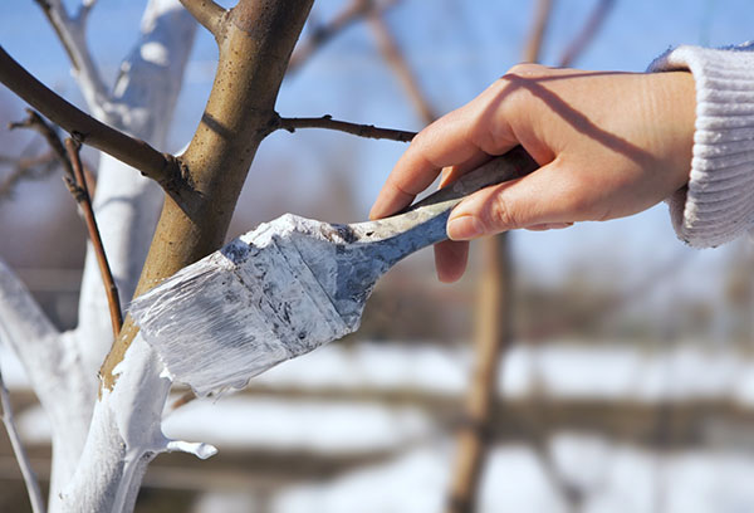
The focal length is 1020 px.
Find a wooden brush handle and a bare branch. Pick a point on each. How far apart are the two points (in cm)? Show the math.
Wooden brush handle: at (439, 206), depth ~ 46.1 cm
Bare branch: at (81, 198), depth ~ 55.5 cm
Gap in the image plane ~ 18.8 cm
Depth gap = 55.5 - 46.1 = 9.4 cm
Distance = sqrt(gap in the image plane**2 + depth gap**2) = sqrt(18.8**2 + 9.4**2) = 21.0 cm
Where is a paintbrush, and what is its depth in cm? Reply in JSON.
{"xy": [288, 287], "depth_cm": 43.3}
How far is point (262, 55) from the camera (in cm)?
44.7
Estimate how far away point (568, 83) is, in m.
0.449
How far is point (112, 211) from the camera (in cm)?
65.2
